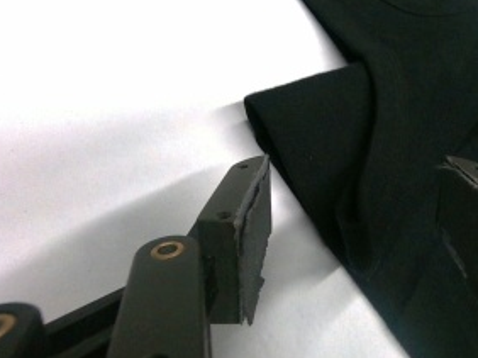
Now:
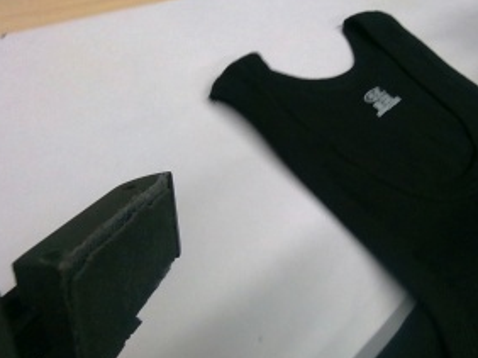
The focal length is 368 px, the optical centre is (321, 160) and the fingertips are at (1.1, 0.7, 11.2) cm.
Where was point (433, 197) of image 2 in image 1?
[397, 6]
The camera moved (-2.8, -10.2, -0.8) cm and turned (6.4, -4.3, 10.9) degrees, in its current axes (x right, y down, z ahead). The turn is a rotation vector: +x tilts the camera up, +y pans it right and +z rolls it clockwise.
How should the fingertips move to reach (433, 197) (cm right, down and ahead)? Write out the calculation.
Same point in image 1: (397, 6)
Lens distortion: small
Corrected for the turn = (397, 6) rotated by (-6.4, 4.3, -10.9) degrees = (396, 37)
Parallax in y = 37 - 197 = -160 px
Pixels from centre = 37 - 160 = -123 px
Depth = (focal length * move down - pixels from centre * move ahead) / parallax = (368 * (-10.2) - (-123) * (-0.8)) / (-160) = (-3753.6 - 98.4) / (-160) = -3852 / (-160) = 24.1 cm
Right of the camera = (x - centre x) * depth / focal length = (433 - 321) * 24.1 / 368 = 7.3 cm
Down from the camera = (y - centre y) * depth / focal length = (197 - 160) * 24.1 / 368 = 2.4 cm
From the fingertips = (right, down, depth) - fingertips = (7.3, 2.4, 24.1) - (1.1, 0.7, 11.2) = (6.2, 1.7, 12.9) cm
Is that point where the fingertips would close? no
